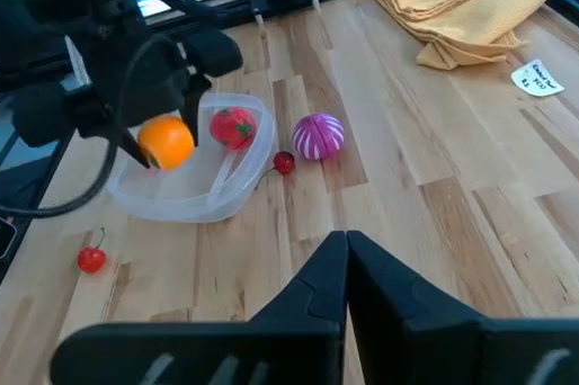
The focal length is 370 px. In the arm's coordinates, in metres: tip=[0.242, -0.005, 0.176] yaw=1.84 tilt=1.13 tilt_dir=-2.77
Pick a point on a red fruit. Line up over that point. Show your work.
Red fruit: pixel (233, 130)
Going straight down, the gripper lands: below the picture
Error right in the picture ≈ -0.135 m
Error up in the picture ≈ 0.269 m
Picture right, in the arm's axes = (cos(yaw), sin(yaw)) = (cos(1.84), sin(1.84)) = (-0.266, 0.964)
Picture up, in the arm's axes = (-sin(yaw), cos(yaw)) = (-0.964, -0.266)
Move = error right × picture right + error up × picture up = -0.135 × (-0.266, 0.964) + 0.269 × (-0.964, -0.266) = (-0.223, -0.202) m
Goal = tip + move = (0.242, -0.005) + (-0.223, -0.202) = (0.019, -0.207) m
Length of the move = √((-0.223)² + (-0.202)²) = 0.301 m
Lined up already (within 0.02 m)? 0.301 ≥ 0.02, so no
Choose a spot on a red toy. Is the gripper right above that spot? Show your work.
Red toy: pixel (94, 257)
Going straight down, the gripper lands: below the picture
Error right in the picture ≈ -0.272 m
Error up in the picture ≈ 0.134 m
Picture right, in the arm's axes = (cos(yaw), sin(yaw)) = (cos(1.84), sin(1.84)) = (-0.266, 0.964)
Picture up, in the arm's axes = (-sin(yaw), cos(yaw)) = (-0.964, -0.266)
Move = error right × picture right + error up × picture up = -0.272 × (-0.266, 0.964) + 0.134 × (-0.964, -0.266) = (-0.057, -0.298) m
Goal = tip + move = (0.242, -0.005) + (-0.057, -0.298) = (0.185, -0.303) m
Length of the move = √((-0.057)² + (-0.298)²) = 0.303 m
Lined up (within 0.02 m)? 0.303 ≥ 0.02, so no
